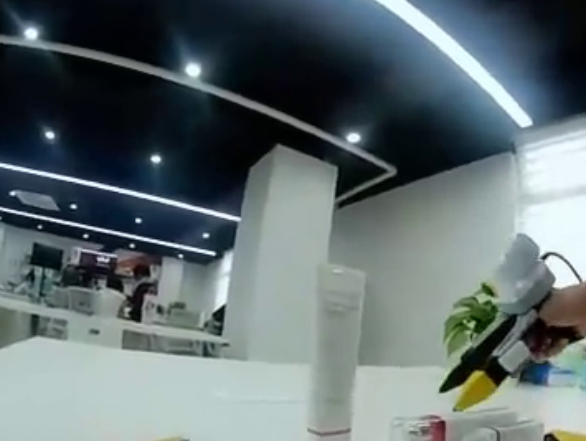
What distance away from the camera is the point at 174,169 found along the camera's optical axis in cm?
440.3

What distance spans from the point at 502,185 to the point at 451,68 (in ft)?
3.597

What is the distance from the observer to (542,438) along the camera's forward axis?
10.30 inches

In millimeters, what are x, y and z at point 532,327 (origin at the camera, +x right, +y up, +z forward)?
(253, -108, 295)

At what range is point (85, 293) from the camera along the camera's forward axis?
3050 mm

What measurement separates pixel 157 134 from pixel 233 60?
60.97 inches

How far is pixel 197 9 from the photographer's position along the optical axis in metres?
2.134

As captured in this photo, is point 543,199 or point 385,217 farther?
point 385,217

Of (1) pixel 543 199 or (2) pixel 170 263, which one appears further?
(2) pixel 170 263

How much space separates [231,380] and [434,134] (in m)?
3.005

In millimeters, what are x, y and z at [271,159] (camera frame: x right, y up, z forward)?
(-225, 612, 3474)

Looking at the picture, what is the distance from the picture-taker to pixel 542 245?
2154mm

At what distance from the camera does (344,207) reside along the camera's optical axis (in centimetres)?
451.7

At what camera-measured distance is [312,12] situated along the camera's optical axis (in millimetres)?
2101

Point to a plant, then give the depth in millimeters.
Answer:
[476, 312], 1002 millimeters

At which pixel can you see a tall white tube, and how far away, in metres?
(335,359), 0.284 metres

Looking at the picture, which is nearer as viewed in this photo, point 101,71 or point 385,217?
point 101,71

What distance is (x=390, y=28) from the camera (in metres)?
2.109

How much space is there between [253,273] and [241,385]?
8.025ft
